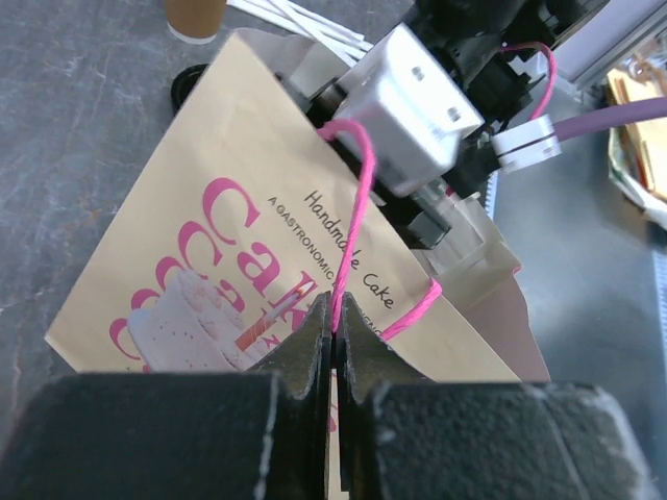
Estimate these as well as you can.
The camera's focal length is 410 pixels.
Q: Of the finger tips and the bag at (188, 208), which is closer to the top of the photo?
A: the bag at (188, 208)
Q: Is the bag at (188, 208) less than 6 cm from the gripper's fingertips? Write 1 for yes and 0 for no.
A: 0
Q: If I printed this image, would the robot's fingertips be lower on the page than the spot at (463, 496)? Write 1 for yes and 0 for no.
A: 0
